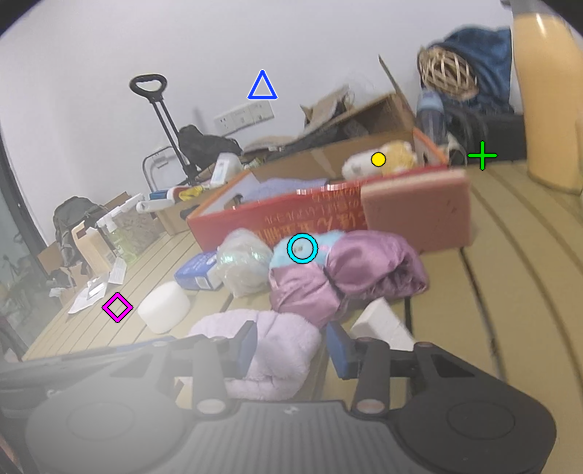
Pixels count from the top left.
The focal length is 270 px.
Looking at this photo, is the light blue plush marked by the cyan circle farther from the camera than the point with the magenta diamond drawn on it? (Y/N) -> N
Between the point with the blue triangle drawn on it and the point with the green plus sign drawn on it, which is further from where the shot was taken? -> The point with the blue triangle drawn on it
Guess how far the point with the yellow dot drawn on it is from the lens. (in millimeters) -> 381mm
